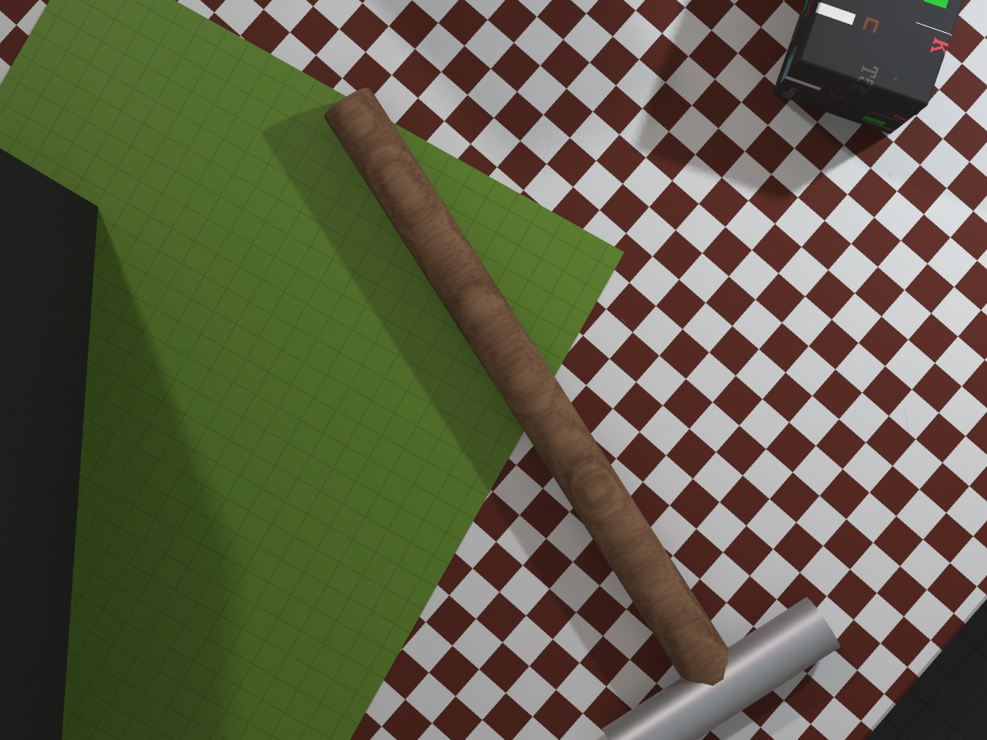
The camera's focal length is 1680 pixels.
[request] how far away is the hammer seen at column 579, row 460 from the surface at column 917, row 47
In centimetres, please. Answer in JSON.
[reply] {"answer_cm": 23.0}
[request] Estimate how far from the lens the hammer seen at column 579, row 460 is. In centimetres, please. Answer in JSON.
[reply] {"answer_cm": 75.1}
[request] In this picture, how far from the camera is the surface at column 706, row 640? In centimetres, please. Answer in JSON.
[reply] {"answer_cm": 74.8}
